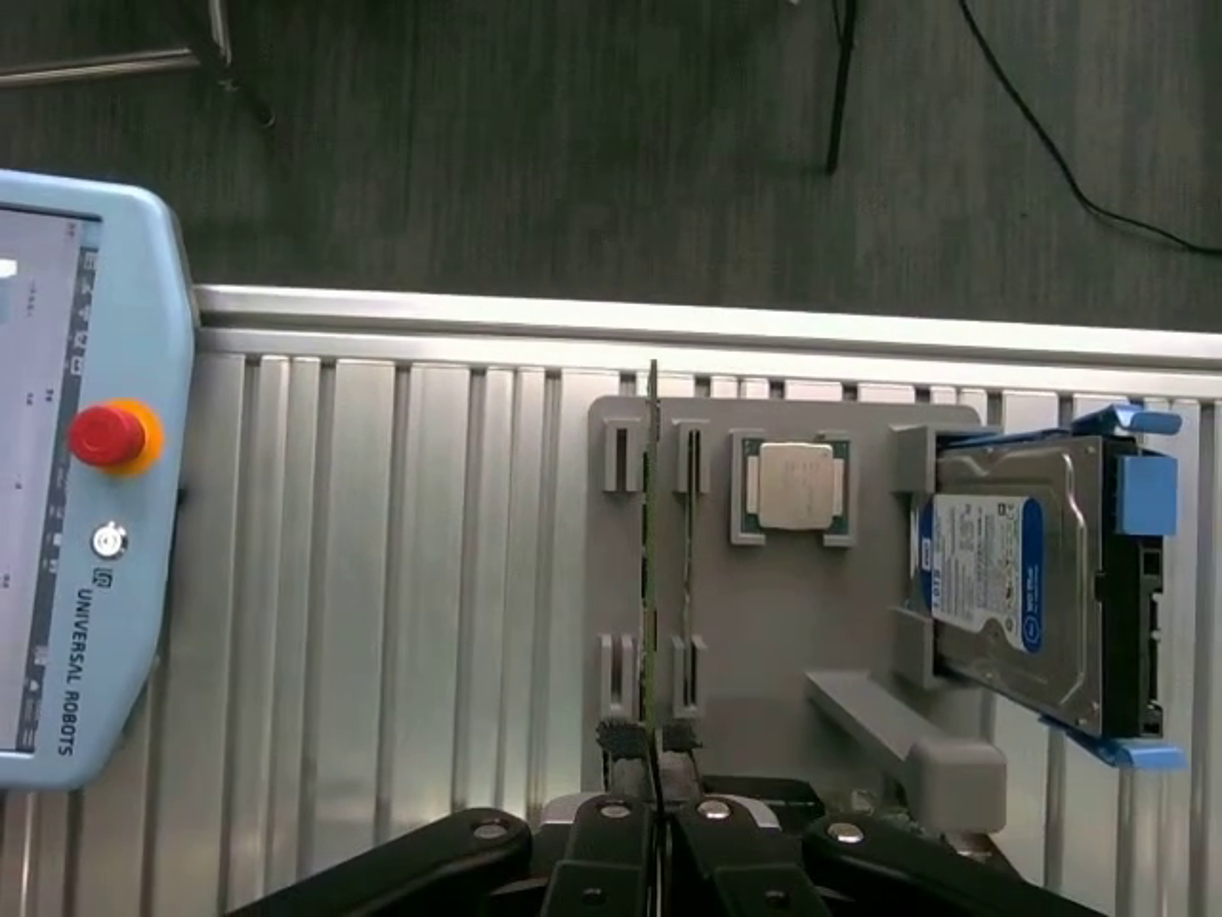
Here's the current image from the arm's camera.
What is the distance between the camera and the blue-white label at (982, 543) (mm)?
319
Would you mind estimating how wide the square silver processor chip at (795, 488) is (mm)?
41
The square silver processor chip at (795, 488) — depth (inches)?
15.0
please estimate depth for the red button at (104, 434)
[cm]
33.9
